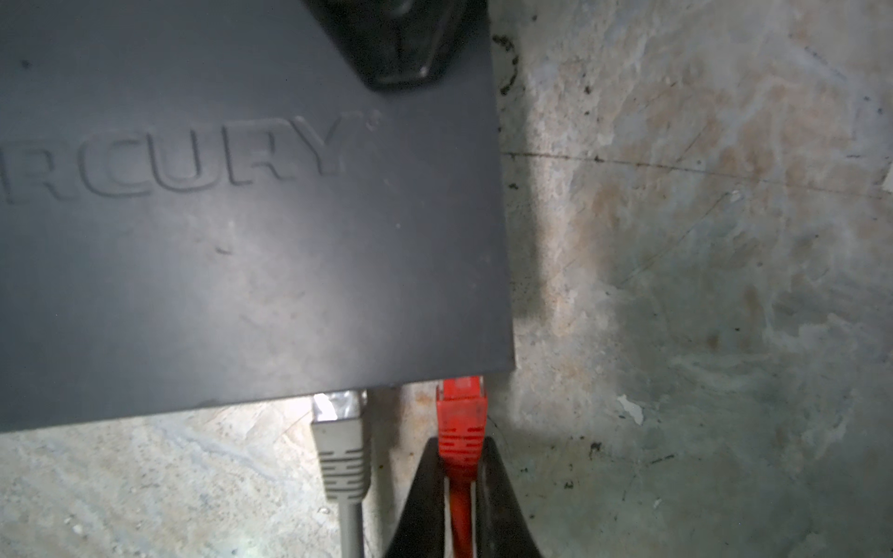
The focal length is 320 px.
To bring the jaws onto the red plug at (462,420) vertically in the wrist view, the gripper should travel 1.8 centimetres up.
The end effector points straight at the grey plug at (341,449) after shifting 2.9 centimetres left and 1.5 centimetres up.
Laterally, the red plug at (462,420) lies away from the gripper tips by 0.2 centimetres right.
